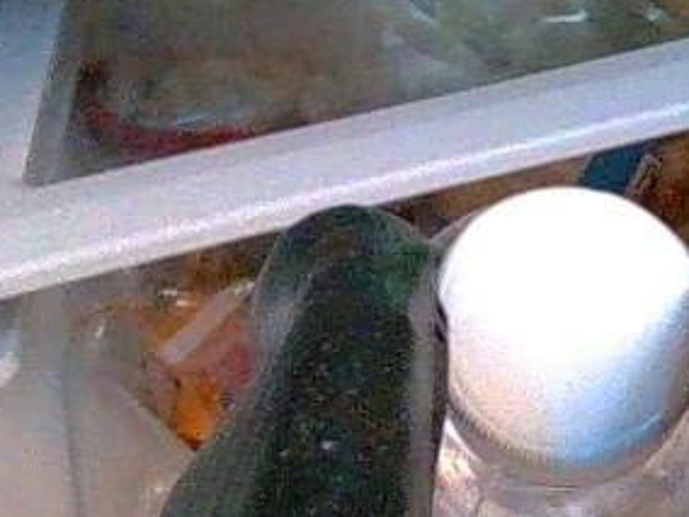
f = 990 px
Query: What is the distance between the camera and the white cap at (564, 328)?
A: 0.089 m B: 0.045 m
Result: A
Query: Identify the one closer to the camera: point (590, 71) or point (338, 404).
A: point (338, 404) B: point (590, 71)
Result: A
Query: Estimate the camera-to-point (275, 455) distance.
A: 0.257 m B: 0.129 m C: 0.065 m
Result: C
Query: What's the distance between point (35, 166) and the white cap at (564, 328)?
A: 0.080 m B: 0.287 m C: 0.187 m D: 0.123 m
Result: C
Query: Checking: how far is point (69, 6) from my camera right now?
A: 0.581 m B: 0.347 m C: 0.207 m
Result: B
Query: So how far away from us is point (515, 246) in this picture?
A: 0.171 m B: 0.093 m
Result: B
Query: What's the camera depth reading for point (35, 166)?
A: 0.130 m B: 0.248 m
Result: B
